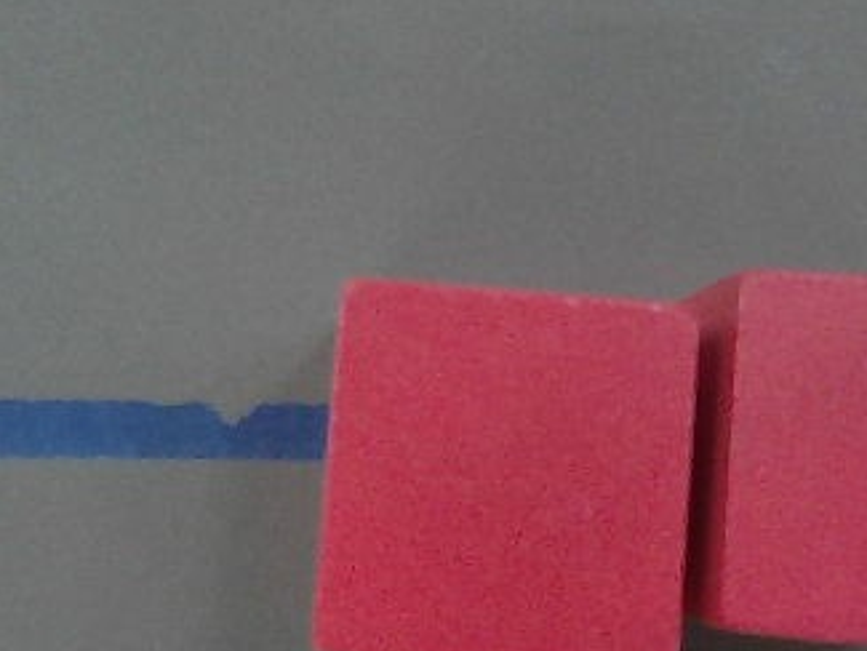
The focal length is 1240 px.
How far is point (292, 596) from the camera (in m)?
0.216
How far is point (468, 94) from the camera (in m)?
0.224
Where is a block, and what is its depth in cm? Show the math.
Location: (510, 428)
Endpoints: (325, 466), (687, 492)
Apparent size = sqrt((687 - 325)**2 + (492 - 466)**2) = 363 px
Physical size ~ 5.0 cm
Depth = focal length * physical size / apparent size = 1240 * 5.0 / 363 = 17.1 cm
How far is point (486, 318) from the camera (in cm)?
17.4
